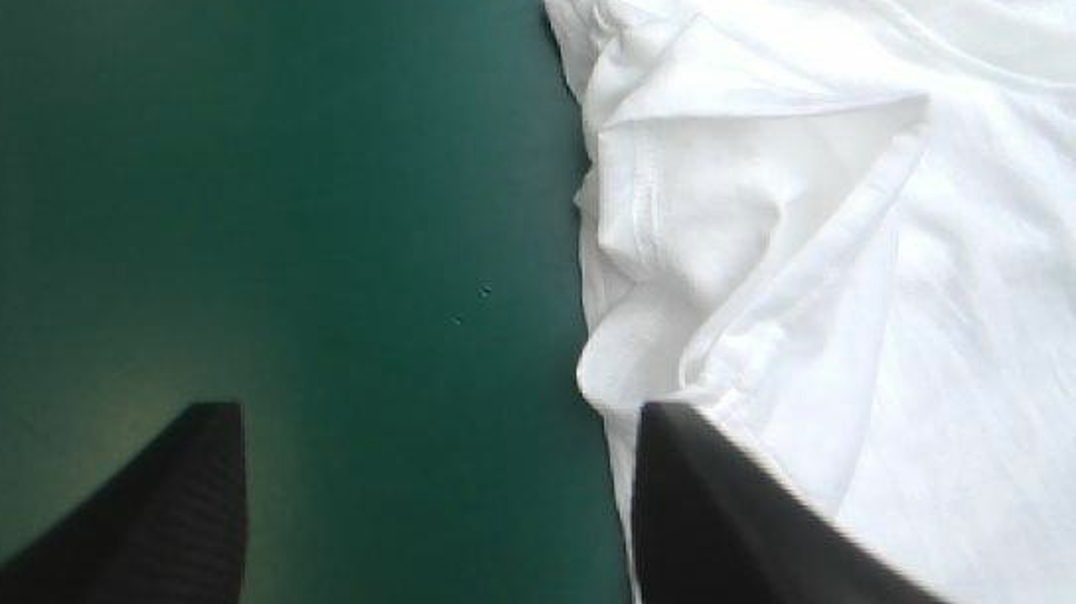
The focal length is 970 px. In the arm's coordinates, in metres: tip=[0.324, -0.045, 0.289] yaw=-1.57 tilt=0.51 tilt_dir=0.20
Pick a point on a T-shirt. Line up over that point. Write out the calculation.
T-shirt: pixel (820, 50)
Where the gripper would land: (512, 388)
Offset right in the image ~ 0.105 m
Offset up in the image ~ 0.109 m
Image right, in the arm's axes = (cos(yaw), sin(yaw)) = (cos(-1.57), sin(-1.57)) = (0.001, -1.000)
Image up, in the arm's axes = (-sin(yaw), cos(yaw)) = (1.000, 0.001)
Move = offset right * image right + offset up * image up = 0.105 * (0.001, -1.000) + 0.109 * (1.000, 0.001) = (0.109, -0.105) m
Target = tip + move = (0.324, -0.045) + (0.109, -0.105) = (0.433, -0.150) m
Length of the move = sqrt(0.109**2 + (-0.105)**2) = 0.151 m
Lined up to begin with (within 0.02 m)? 0.151 >= 0.02, so no
